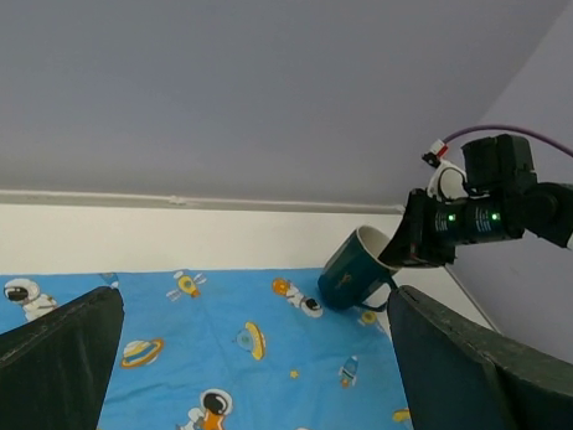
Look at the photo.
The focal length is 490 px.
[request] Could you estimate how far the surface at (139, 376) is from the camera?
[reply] about 50.0 centimetres
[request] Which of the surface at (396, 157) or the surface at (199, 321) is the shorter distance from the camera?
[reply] the surface at (199, 321)
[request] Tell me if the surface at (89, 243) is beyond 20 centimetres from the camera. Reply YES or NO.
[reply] YES
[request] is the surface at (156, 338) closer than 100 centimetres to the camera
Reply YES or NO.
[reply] YES
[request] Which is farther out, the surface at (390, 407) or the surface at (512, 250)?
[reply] the surface at (512, 250)
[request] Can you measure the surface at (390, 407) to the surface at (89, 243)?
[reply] about 43.9 centimetres
